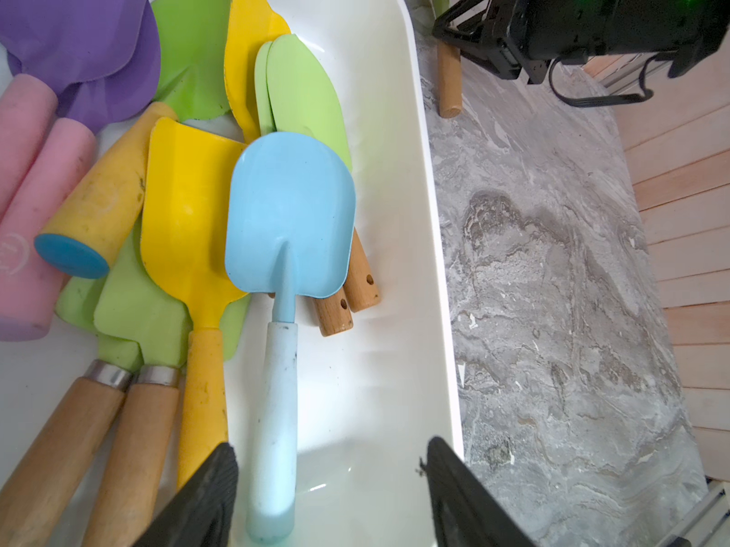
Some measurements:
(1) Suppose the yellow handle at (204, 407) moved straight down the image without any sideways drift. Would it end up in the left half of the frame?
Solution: Yes.
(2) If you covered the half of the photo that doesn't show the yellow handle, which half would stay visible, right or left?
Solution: Left.
